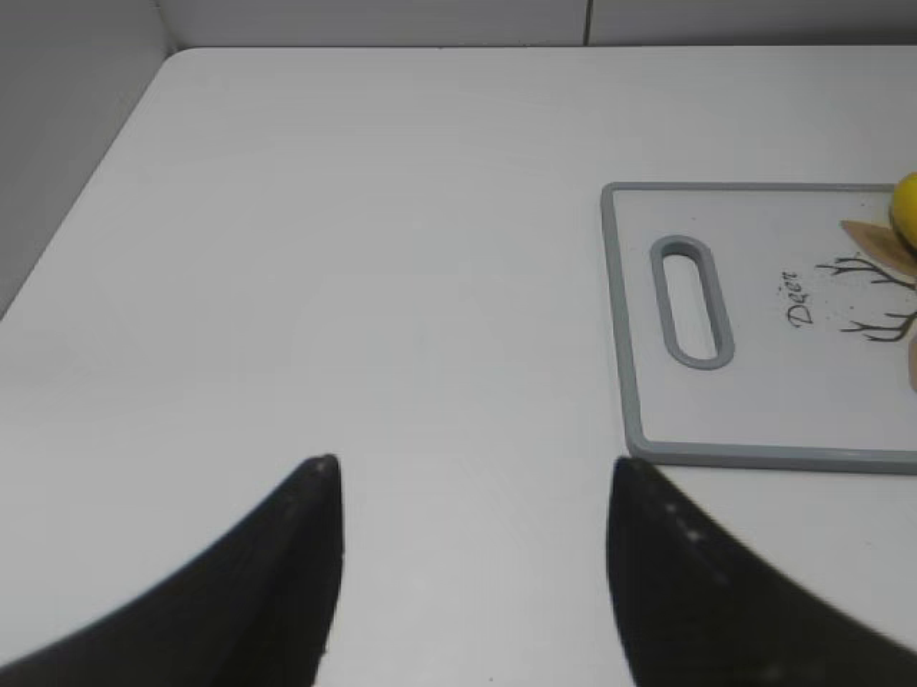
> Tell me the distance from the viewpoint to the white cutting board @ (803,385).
397 mm
